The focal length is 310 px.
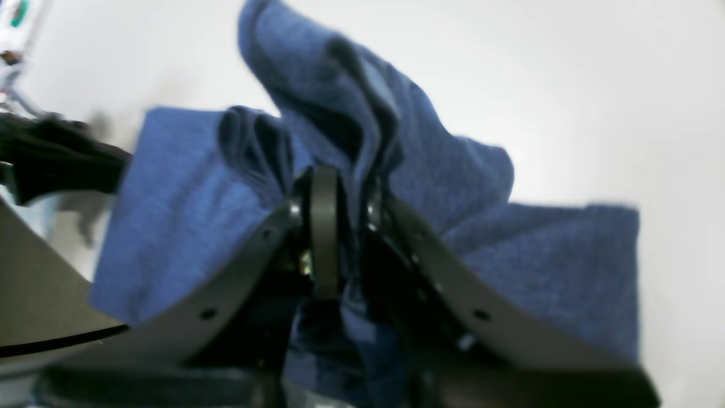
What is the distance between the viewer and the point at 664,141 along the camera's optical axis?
6.10 inches

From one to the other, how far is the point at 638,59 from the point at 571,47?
1.30 inches

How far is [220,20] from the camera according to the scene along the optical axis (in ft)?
0.843

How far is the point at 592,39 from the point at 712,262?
12.8 centimetres

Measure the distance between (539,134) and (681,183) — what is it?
6.9 cm

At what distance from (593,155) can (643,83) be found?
0.149 feet

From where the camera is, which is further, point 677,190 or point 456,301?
point 677,190

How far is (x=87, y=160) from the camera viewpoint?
256 millimetres

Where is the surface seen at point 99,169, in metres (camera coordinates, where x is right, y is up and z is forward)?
(-0.224, 0.030, 0.262)

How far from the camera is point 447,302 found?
60 millimetres

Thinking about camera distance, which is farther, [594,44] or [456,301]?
[594,44]

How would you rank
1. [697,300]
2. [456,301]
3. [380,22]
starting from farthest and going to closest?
1. [380,22]
2. [697,300]
3. [456,301]

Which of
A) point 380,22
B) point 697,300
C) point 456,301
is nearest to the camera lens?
point 456,301

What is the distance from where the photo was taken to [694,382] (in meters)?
0.141

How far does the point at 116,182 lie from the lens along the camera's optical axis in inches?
10.59

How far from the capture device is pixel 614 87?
164 mm

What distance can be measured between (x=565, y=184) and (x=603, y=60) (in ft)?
0.234

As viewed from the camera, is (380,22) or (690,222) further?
(380,22)

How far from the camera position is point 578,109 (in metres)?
0.168

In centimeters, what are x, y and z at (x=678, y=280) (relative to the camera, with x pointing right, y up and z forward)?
(15.1, -3.6, 14.6)

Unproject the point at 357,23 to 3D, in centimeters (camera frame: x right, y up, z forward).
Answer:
(-0.4, 12.4, 21.3)

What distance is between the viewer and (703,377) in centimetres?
13.9
